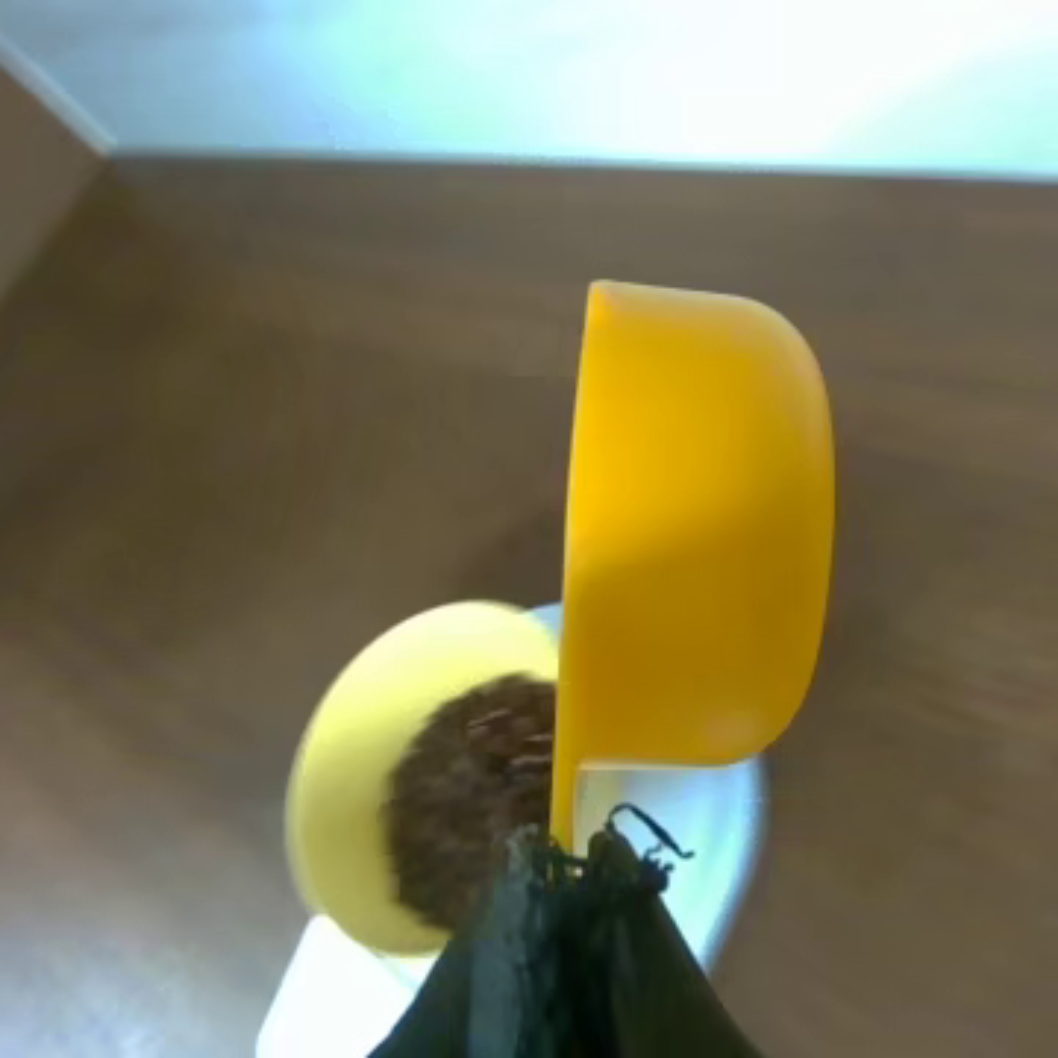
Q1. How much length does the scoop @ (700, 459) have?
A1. 5.5 cm.

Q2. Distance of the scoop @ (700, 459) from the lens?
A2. 10.1 cm.

